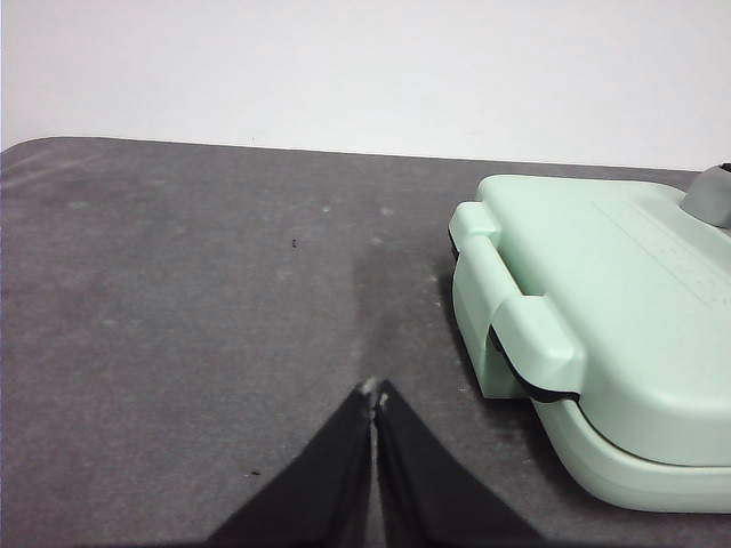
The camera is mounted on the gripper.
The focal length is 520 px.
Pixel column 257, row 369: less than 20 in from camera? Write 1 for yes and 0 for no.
1
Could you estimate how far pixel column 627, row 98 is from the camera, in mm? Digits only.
706
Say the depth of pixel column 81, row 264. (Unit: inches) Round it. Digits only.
16
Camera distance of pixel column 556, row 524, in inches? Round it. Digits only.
10
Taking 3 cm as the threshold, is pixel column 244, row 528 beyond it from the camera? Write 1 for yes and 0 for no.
1
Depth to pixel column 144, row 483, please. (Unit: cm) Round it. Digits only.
25
